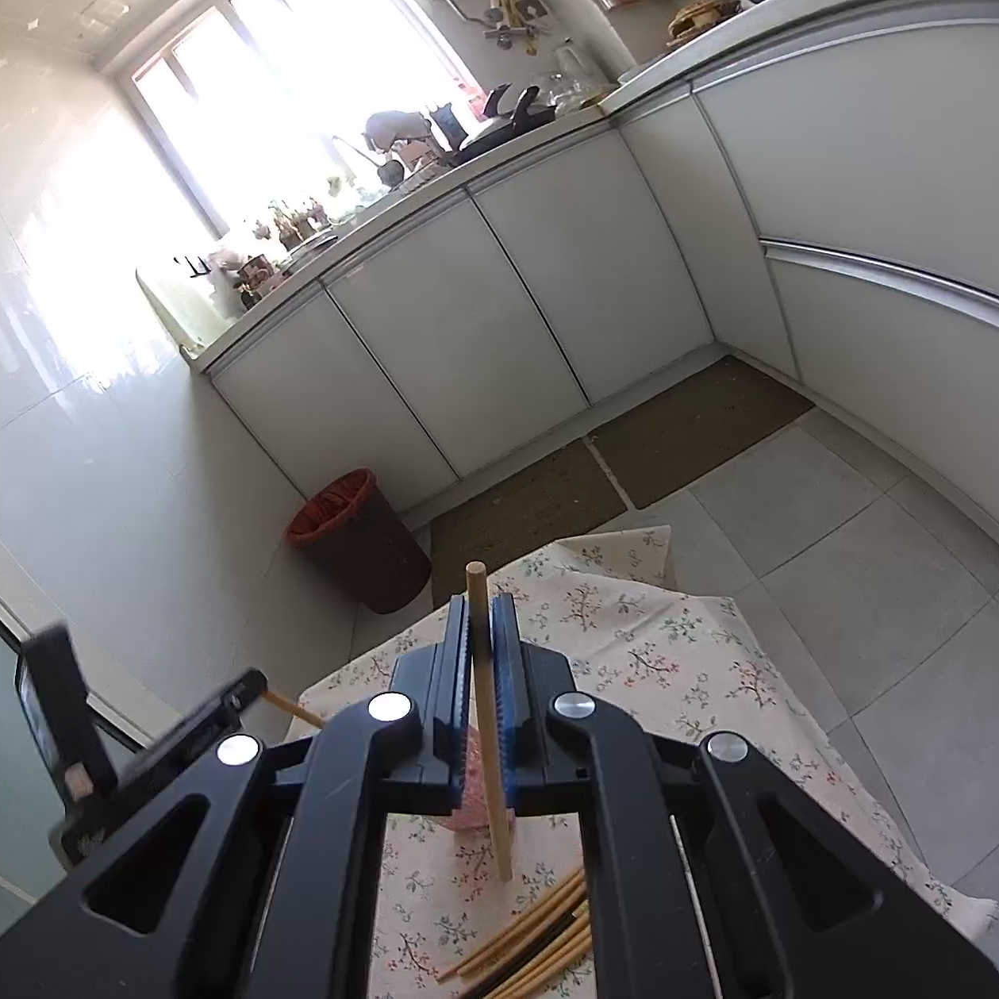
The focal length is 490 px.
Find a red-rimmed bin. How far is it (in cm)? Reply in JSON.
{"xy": [347, 528], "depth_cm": 105.4}
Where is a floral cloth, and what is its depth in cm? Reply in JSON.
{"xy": [682, 660], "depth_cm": 41.1}
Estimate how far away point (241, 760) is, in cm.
6.2
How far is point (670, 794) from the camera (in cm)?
6.1
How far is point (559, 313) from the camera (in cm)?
113.1
